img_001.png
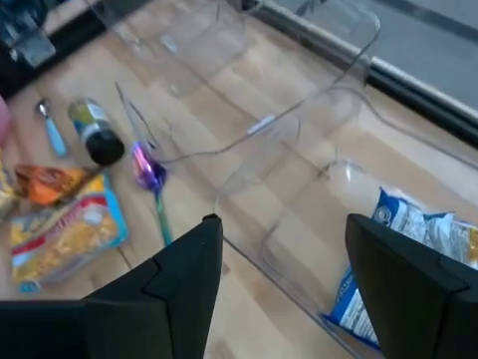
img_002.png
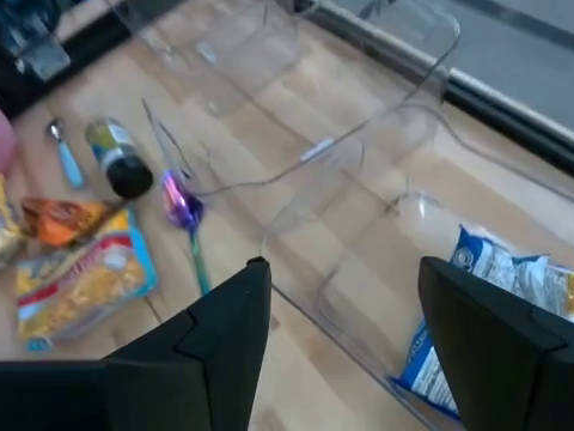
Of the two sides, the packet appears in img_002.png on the right.
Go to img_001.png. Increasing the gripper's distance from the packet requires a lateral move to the left.
